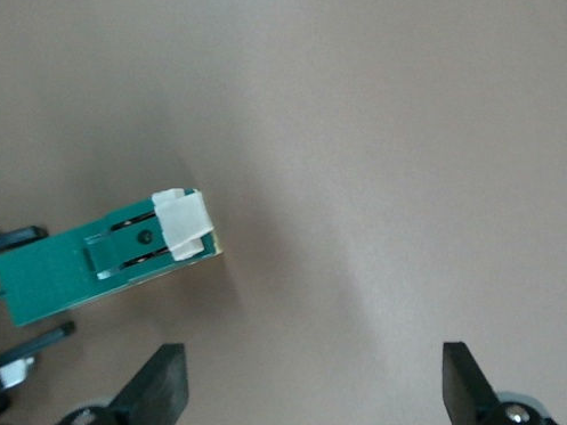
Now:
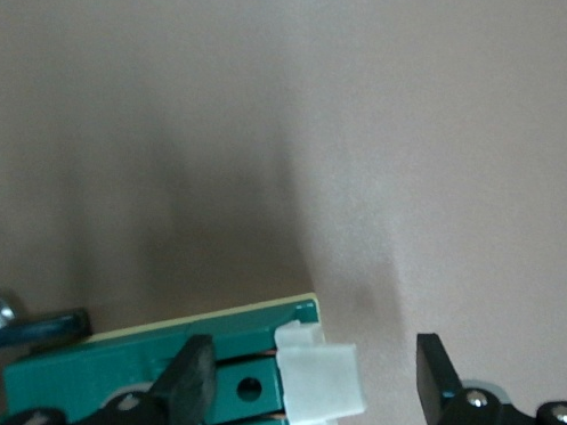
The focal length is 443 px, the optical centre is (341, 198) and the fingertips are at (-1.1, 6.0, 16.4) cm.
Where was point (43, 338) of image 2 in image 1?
[15, 242]
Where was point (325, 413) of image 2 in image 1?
[188, 236]
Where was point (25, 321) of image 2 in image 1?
[1, 235]
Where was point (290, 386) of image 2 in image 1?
[165, 226]
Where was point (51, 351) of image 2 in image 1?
[20, 245]
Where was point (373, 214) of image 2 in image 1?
[238, 130]
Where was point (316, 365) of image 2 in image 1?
[178, 209]
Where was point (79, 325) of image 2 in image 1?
[37, 232]
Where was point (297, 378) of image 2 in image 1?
[169, 220]
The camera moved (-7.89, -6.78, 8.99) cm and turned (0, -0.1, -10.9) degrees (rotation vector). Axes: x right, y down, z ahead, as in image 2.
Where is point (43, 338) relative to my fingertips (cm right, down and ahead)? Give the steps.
Match in image 1: (15, 242)
Lens distortion: small
Without the rotation = (15, 242) rotated by (0, 0.1, 10.9) degrees = (14, 180)
Shift in y = 180 - 338 = -158 px
Pixels from centre = 180 - 198 = -18 px
Depth = (focal length × move down - pixels from centre × move ahead) / shift = (443 × (-6.78) - (-18) × 8.99) / (-158) = (-3003.54 - (-161.82)) / (-158) = -2841.72 / (-158) = 18.0 cm
Right of the camera ≈ -12.3 cm
Down from the camera ≈ 5.8 cm
From the fingertips = (right, down, depth) - fingertips = (-12.3, 5.8, 18.0) - (-1.1, 6.0, 16.4) = (-11.2, -0.2, 1.6) cm
Between the fingers? no
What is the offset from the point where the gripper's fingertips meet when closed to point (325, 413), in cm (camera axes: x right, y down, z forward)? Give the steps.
Match in image 1: (188, 236)
Lens distortion: small
Without the rotation = (188, 236) rotated by (0, 0.1, 10.9) degrees = (184, 206)
Shift in y = 206 - 413 = -207 px
Pixels from centre = 206 - 198 = 8 px
Depth = (focal length × move down - pixels from centre × move ahead) / shift = (443 × (-6.78) - 8 × 8.99) / (-207) = (-3003.54 - 71.92) / (-207) = -3075.46 / (-207) = 14.9 cm
Right of the camera = (x - centre x) × depth / focal length = (325 - 341) × 14.9 / 443 = -0.5 cm
Down from the camera = (y - centre y) × depth / focal length = (413 - 198) × 14.9 / 443 = 7.2 cm
From the fingertips = (right, down, depth) - fingertips = (-0.5, 7.2, 14.9) - (-1.1, 6.0, 16.4) = (0.6, 1.2, -1.5) cm
Between the fingers? maybe
